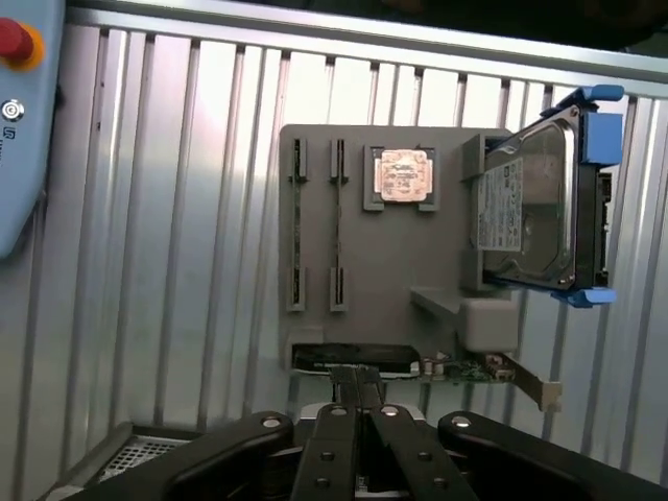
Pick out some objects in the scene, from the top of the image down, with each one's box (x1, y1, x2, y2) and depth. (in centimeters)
hard disk drive: [473, 105, 612, 290]; 24.3 cm
CPU processor chip: [374, 149, 433, 202]; 34.7 cm

